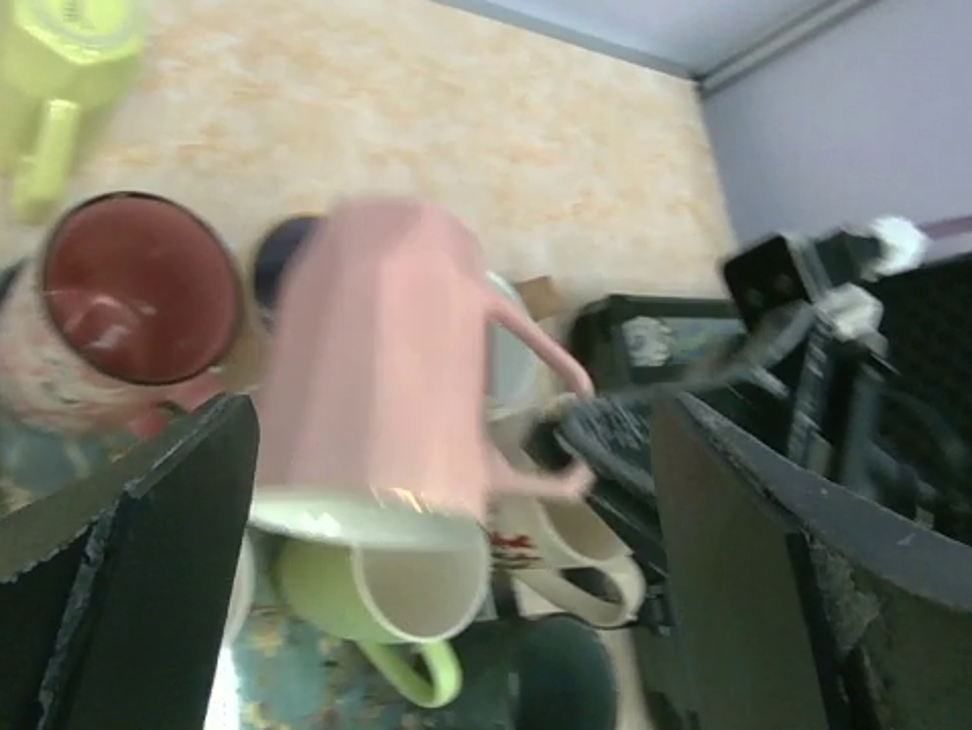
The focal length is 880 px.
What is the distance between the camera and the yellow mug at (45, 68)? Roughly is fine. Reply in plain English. The yellow mug at (45, 68) sits about 401 mm away.
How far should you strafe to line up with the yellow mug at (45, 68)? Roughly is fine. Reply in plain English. From here, 187 mm left.
